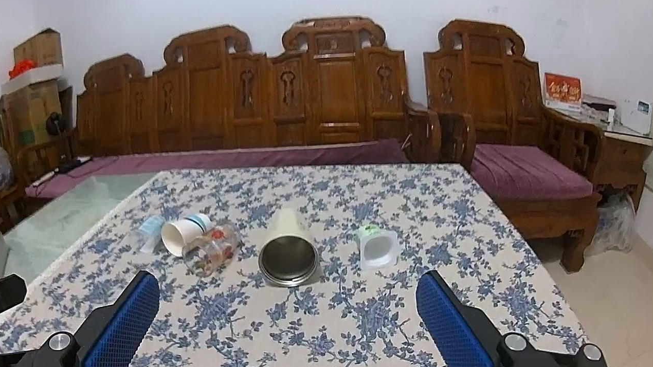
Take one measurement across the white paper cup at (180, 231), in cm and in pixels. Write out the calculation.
Physical span ≈ 9.7 cm
Opposite edges: (165, 247), (200, 213)
Span in pixels = √((200 − 165)² + (247 − 213)²) = 49 px
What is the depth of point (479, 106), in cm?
137.7
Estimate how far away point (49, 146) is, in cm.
163.0
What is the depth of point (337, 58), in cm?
148.9
